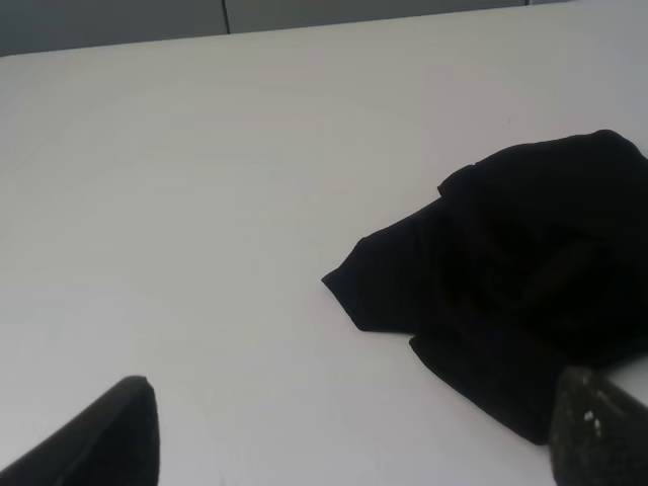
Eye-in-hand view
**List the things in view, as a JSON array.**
["black cloth", "white tabletop", "dark gripper fingers"]

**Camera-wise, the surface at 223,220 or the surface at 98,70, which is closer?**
In this photo, of the surface at 223,220 and the surface at 98,70, the one closer to the camera is the surface at 223,220.

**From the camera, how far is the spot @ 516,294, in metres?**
The camera sees the spot @ 516,294 at a depth of 0.390 m.

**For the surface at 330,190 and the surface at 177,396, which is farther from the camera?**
Of the surface at 330,190 and the surface at 177,396, the camera is farther from the surface at 330,190.

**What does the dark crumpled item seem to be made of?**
Soft fabric

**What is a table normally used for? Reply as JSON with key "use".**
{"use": "holding things on a flat surface"}

